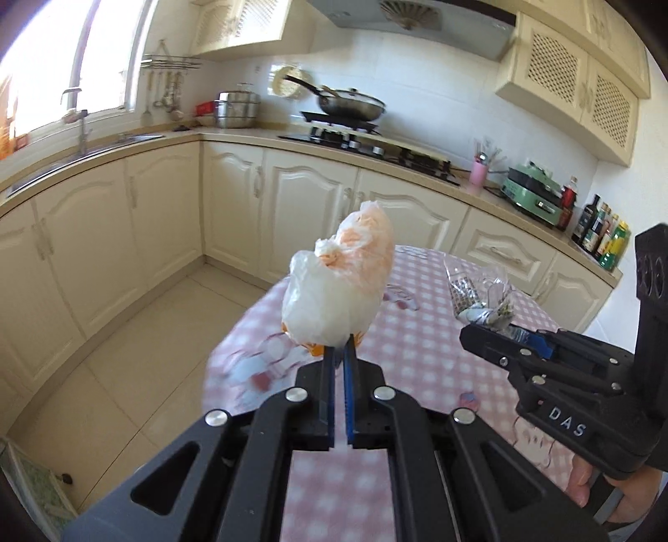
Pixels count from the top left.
**Say whether the spot at (518, 347) is located less than 19 centimetres from the camera that shot this.**
yes

**depth of the spot at (146, 234)
Reply in plain English.**
Maybe 92.5 centimetres.

**Measure how far the spot at (426, 350) and the spot at (146, 234) are from each other. Reply in plain English.**
Close to 119.8 centimetres.

**Find the distance between the spot at (207, 194) and the spot at (298, 295). Reply in plain English.**
Roughly 131.5 centimetres in a straight line.

**If you stretched a string from the spot at (456, 125) straight to the spot at (206, 126), how long would it be? Reply in plain English.**
About 150.7 centimetres, straight-line.

**What's the z-distance of the spot at (426, 350) from the camera? Reply in plain English.**
The depth is 27.2 centimetres.

**Depth-wise, the spot at (456, 125) or the spot at (298, 295): which comes first? Reply in plain English.**
That's the spot at (298, 295).

